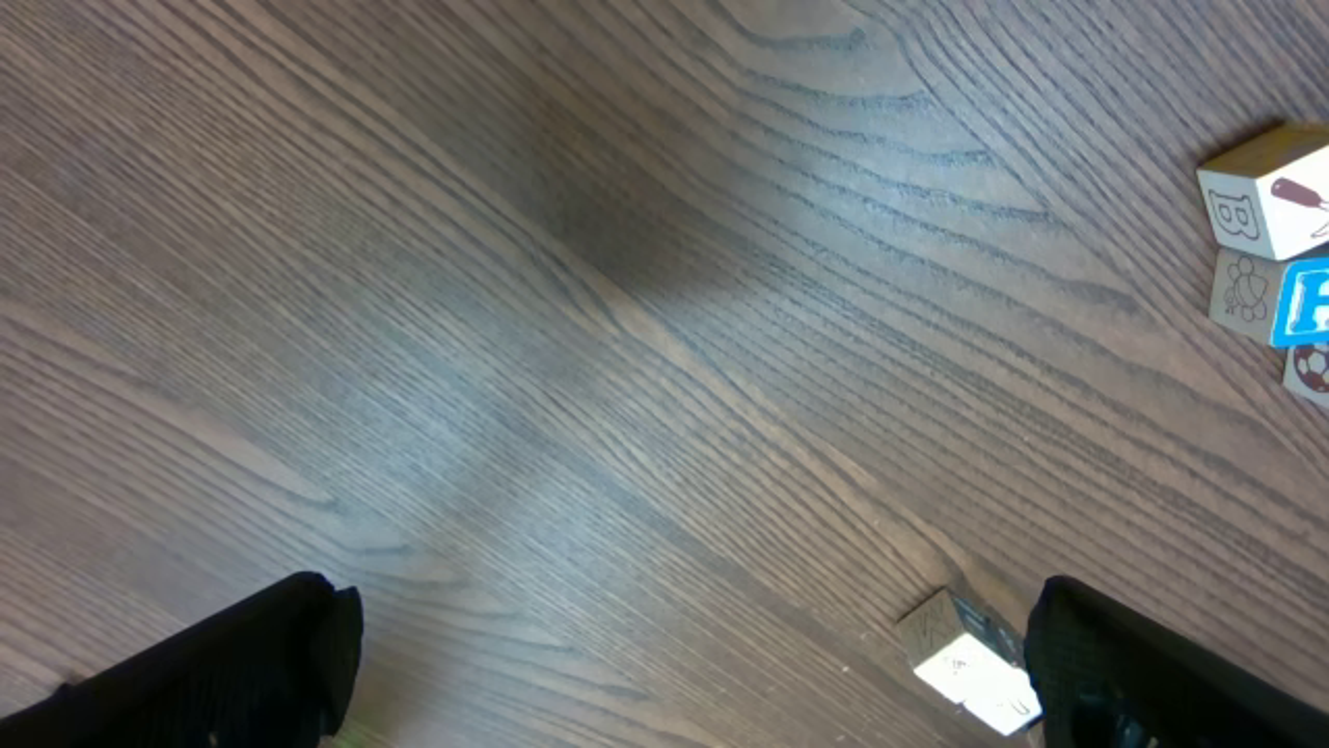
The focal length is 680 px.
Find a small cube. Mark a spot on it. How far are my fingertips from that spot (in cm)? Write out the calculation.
Where the fingertips would meet: pixel (660, 614), depth ≈ 9.5 cm
Small cube: pixel (1267, 179), depth ≈ 20.6 cm
Forward = object depth − fingertip depth = 20.6 − 9.5 = 11.1 cm
Right of the fingertips ≈ 18.6 cm
Down from the fingertips ≈ -9.4 cm
Total distance = √(forward² + right² + down²) = √(11.1² + 18.6² + (-9.4)²) = 23.6 cm
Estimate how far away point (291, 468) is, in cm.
29.9
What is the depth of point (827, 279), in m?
0.26
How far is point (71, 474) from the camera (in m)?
0.31
